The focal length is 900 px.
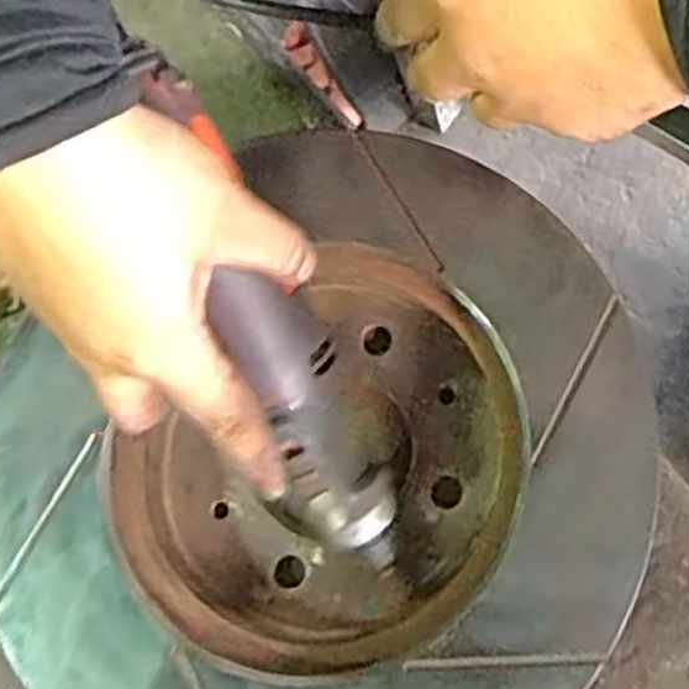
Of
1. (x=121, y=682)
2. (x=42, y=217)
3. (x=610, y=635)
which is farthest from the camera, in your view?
(x=121, y=682)

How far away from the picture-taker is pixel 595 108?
0.260m

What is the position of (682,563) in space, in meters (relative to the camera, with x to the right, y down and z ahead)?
(0.139, 0.089, 0.366)

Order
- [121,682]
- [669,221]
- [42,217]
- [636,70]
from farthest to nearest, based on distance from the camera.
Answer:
[669,221] → [121,682] → [42,217] → [636,70]

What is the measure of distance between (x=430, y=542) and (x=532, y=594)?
0.192 ft

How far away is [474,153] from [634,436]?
0.357 meters

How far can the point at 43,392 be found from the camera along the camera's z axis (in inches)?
15.00

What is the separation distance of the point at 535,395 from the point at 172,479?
15.6 cm

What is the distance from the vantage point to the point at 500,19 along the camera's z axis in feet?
0.818

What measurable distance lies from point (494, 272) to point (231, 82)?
16.7cm

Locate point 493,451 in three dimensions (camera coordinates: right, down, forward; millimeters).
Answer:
(63, 43, 377)

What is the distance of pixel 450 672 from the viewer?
33.5 centimetres

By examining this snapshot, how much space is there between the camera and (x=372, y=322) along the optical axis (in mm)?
398

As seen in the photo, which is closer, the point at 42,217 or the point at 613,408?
the point at 42,217

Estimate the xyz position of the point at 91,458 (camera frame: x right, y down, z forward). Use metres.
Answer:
(-0.093, 0.041, 0.373)

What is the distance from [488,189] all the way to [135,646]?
0.217 meters

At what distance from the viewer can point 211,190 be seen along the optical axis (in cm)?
28.6

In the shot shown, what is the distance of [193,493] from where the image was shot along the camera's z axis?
0.400m

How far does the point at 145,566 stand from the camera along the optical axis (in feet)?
1.209

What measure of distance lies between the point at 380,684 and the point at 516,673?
0.048m

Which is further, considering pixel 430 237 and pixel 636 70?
pixel 430 237

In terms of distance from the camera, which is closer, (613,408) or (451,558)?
(613,408)

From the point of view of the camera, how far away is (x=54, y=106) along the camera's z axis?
0.841 ft
